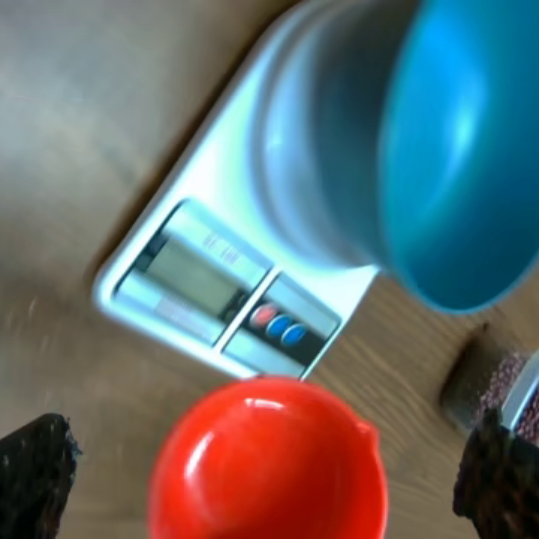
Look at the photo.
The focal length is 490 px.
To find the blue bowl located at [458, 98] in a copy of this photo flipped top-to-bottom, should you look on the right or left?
Right.
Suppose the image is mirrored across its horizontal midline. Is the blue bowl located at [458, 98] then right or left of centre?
Right.
